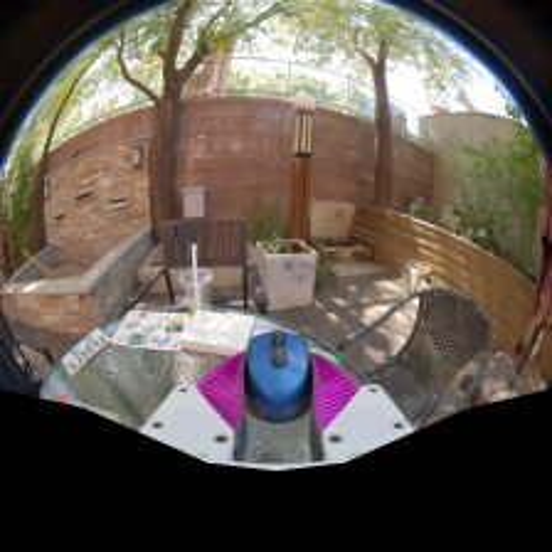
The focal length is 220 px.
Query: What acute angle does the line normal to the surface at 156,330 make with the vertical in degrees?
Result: 0 deg
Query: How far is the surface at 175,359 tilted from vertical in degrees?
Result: 90 deg
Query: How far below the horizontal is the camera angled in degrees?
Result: 26 deg
